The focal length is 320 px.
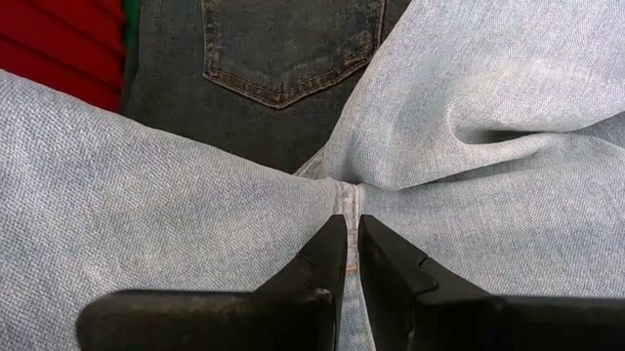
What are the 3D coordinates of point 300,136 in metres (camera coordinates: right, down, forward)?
(-0.009, -0.026, 0.197)

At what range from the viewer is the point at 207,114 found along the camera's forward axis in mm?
218

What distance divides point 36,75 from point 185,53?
0.311 feet

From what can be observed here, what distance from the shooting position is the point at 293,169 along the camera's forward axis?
197mm

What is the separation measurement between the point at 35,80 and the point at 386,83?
22.6cm

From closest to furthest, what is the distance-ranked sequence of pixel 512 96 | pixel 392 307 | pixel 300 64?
pixel 392 307
pixel 512 96
pixel 300 64

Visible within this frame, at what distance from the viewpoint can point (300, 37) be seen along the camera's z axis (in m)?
0.199

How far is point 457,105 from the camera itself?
141 millimetres

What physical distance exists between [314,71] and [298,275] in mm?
155

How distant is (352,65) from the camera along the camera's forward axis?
184 millimetres

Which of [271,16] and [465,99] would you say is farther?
[271,16]

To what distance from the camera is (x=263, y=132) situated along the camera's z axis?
8.10 inches

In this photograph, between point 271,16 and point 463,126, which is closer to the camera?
point 463,126

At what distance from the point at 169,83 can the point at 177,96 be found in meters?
0.011

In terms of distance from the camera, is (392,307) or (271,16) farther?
(271,16)

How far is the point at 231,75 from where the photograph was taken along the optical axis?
215 mm

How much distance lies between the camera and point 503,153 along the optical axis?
0.462 ft

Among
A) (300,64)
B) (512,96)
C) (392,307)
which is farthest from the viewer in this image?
(300,64)

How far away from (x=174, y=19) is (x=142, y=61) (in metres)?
0.038

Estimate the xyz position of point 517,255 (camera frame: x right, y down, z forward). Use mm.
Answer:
(88, 34, 137)

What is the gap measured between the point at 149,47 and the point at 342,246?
0.218 m

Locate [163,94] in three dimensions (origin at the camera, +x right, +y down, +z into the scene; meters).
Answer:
(-0.107, -0.060, 0.221)

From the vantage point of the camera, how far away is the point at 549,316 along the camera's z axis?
0.034 m
